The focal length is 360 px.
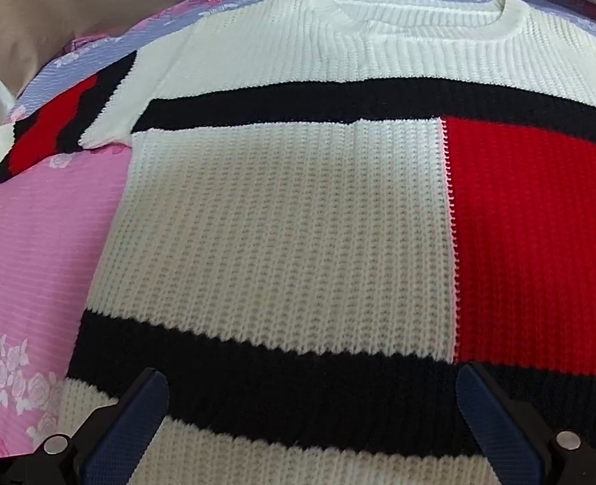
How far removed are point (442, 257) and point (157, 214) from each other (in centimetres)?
17.5

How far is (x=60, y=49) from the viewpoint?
48.1 centimetres

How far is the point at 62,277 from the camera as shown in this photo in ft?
0.763

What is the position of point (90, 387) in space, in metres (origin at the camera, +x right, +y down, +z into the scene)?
(-0.122, 0.082, 0.171)

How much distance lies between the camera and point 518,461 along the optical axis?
0.063 metres

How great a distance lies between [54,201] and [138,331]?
188 mm

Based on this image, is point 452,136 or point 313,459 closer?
point 313,459

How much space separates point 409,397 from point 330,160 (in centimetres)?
14.6

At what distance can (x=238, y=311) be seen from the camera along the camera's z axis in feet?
0.603

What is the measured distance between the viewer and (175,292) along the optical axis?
7.64 inches

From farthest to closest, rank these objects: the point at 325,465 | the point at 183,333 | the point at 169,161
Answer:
1. the point at 169,161
2. the point at 183,333
3. the point at 325,465

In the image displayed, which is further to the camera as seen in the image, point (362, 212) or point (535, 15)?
point (535, 15)

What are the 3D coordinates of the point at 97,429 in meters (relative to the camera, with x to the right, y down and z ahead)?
(-0.051, 0.046, 0.071)

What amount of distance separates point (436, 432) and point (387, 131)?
183 millimetres

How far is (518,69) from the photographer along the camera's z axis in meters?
0.239

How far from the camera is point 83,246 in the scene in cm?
24.2

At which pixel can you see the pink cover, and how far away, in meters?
(20,246), 0.262 meters

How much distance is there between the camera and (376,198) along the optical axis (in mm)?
203
